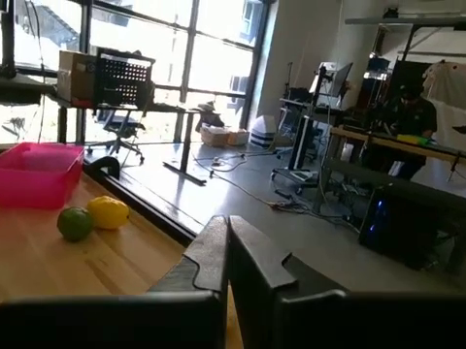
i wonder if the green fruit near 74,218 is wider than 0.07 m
no
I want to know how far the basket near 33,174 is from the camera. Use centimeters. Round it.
about 49 cm
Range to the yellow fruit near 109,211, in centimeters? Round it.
about 47 cm
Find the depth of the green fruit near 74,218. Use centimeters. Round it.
about 43 cm
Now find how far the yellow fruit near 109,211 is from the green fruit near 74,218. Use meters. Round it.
about 0.05 m
